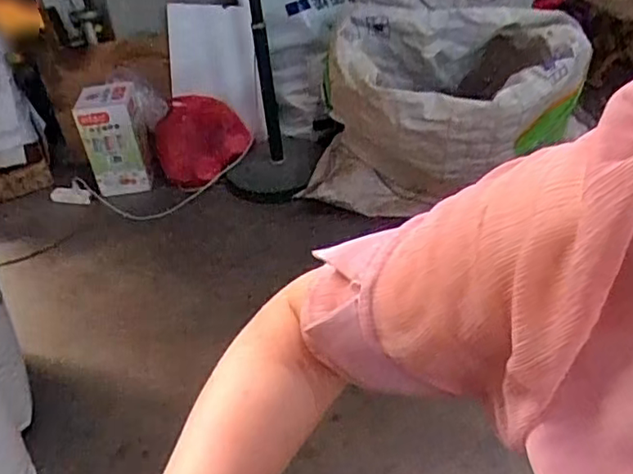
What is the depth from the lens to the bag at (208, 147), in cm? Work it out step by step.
Opposite edges: (155, 138), (251, 138)
Real size parallel to the image plane ~ 30.3 cm
Size in the image = 251 - 155 = 96 px
Focal length ~ 600 px
Distance = focal length * real size / size in the image = 600 * 30.3 / 96 = 189.4 cm
